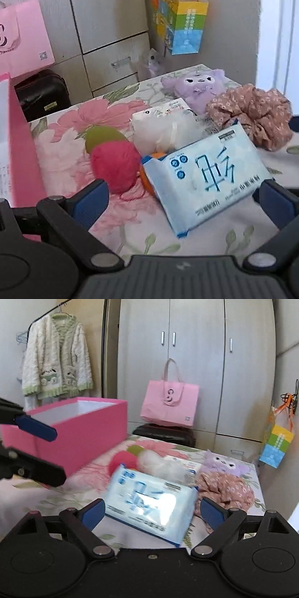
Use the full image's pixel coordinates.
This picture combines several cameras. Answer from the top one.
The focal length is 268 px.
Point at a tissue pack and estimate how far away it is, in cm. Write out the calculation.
Pixel: (206, 182)
Opposite edges: (193, 143), (225, 209)
Size in pixels = sqrt((225 - 193)**2 + (209 - 143)**2) = 73 px
Physical size ~ 7.3 cm
Distance = focal length * physical size / size in pixels = 268 * 7.3 / 73 = 26.8 cm
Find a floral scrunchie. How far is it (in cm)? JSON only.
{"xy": [250, 114], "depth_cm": 33.6}
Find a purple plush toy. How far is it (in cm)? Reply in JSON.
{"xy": [196, 85], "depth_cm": 40.0}
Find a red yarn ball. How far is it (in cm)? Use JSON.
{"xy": [116, 166], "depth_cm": 27.4}
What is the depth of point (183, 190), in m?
0.240
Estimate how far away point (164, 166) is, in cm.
24.6
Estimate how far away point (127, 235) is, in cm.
24.0
